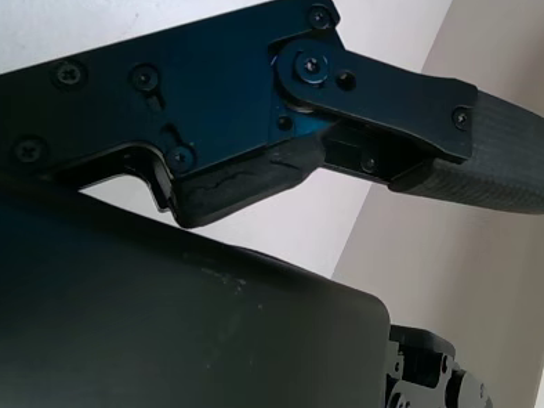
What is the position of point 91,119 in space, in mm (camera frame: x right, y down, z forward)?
(-24, -12, 77)

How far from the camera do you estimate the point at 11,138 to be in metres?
0.07

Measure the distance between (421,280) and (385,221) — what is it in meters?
0.13

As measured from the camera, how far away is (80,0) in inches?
11.23

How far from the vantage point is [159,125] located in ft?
0.26

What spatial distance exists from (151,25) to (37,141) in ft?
0.92

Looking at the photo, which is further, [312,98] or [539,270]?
[539,270]

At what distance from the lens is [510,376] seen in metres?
0.80

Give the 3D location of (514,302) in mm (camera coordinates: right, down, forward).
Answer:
(382, 156, 827)

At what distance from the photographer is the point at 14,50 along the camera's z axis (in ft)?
0.87

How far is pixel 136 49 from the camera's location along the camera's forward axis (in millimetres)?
80

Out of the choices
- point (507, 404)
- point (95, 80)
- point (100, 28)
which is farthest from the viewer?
point (507, 404)

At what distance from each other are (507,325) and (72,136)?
0.87m

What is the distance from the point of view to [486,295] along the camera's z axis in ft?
2.79

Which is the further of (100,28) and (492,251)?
(492,251)

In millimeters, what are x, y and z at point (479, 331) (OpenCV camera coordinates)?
(329, 202, 840)

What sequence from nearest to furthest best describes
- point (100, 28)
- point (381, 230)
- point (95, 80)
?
1. point (95, 80)
2. point (100, 28)
3. point (381, 230)

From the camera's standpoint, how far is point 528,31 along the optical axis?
3.199 ft

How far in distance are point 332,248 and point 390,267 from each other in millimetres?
299

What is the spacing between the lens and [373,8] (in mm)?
599

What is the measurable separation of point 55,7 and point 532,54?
925mm

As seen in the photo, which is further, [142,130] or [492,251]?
[492,251]

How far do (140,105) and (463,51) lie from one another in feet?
3.52
